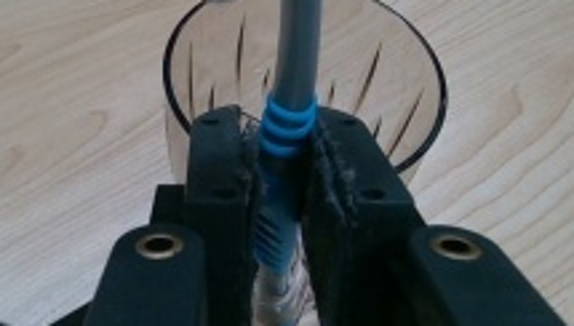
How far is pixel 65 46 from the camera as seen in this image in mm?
283

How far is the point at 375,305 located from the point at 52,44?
0.827 feet

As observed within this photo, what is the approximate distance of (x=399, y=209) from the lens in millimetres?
81

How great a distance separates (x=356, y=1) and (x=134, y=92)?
132mm

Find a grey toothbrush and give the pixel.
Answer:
[297,30]

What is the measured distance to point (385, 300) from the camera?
8.4 cm

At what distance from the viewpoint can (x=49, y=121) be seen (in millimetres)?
256

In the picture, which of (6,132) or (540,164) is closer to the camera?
(6,132)

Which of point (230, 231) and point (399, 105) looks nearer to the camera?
point (230, 231)

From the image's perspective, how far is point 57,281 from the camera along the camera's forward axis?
21.7cm

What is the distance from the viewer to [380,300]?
8.4 cm

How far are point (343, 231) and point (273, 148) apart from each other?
26 mm

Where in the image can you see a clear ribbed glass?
(407, 89)

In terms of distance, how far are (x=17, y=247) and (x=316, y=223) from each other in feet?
0.56

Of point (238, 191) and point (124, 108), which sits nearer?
point (238, 191)

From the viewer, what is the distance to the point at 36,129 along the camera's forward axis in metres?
0.25

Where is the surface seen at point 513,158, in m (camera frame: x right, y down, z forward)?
(0.104, -0.003, 0.283)

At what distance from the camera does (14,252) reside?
0.22 m

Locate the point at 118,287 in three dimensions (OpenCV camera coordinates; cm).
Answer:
(-1.9, 1.4, 6.4)
